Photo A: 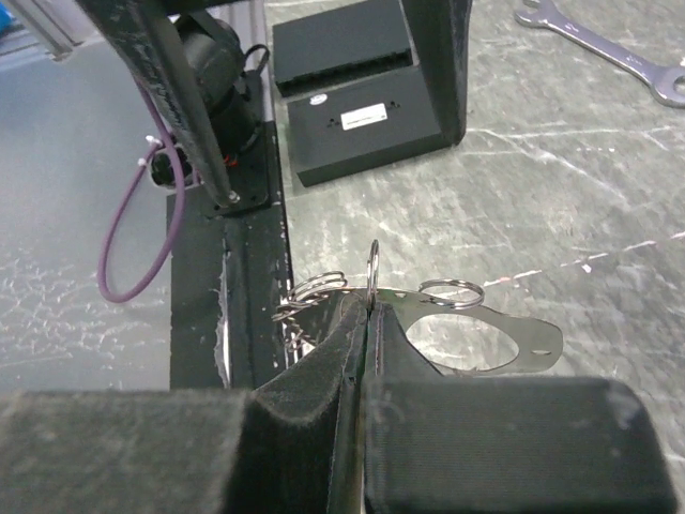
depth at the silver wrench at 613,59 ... 454 mm.
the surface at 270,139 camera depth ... 523 mm.
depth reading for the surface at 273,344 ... 418 mm.
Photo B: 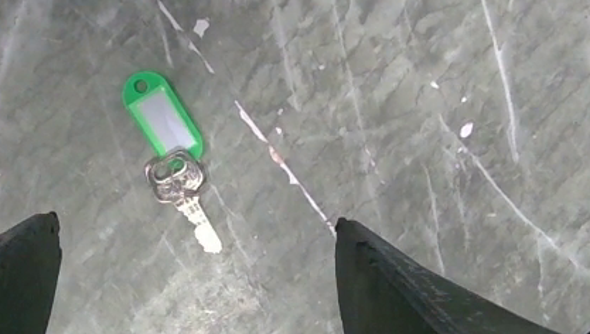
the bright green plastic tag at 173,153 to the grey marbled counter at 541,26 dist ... 196 mm.
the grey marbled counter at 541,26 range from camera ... 322 mm.
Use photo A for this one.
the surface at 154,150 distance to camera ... 559 mm.
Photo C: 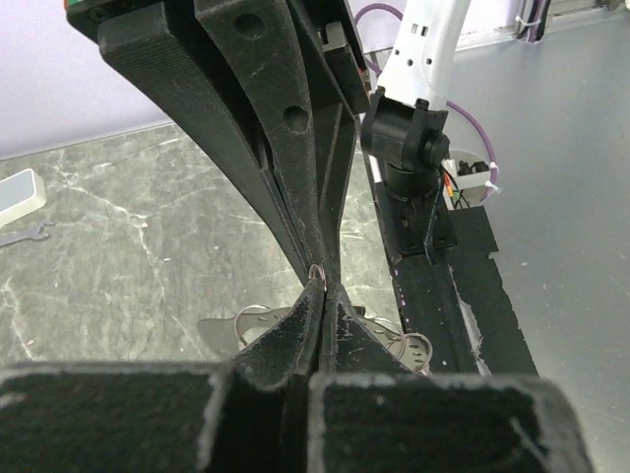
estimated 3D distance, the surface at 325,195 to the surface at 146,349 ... 416 mm.
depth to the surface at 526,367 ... 403 mm.
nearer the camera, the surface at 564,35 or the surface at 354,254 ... The surface at 354,254.
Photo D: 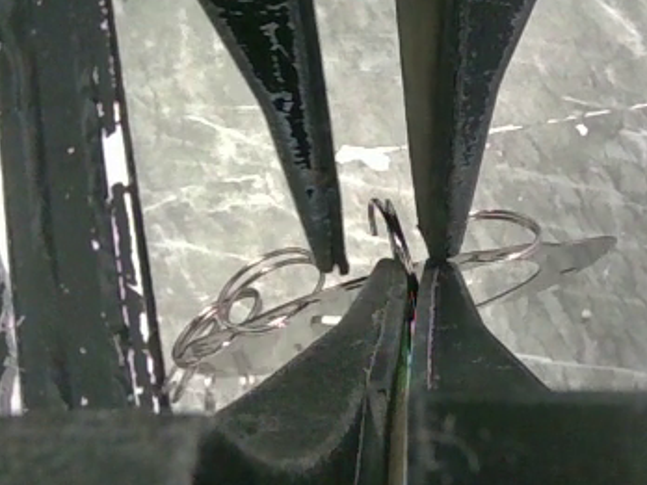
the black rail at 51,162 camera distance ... 448 mm.
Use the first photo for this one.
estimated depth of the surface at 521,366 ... 352 mm.
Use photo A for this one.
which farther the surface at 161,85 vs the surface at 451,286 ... The surface at 451,286.
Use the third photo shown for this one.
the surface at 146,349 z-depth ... 506 mm.
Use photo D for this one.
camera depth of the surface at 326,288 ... 425 mm.
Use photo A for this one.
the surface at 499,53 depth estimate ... 500 mm.
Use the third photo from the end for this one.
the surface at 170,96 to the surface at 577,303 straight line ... 243 mm.
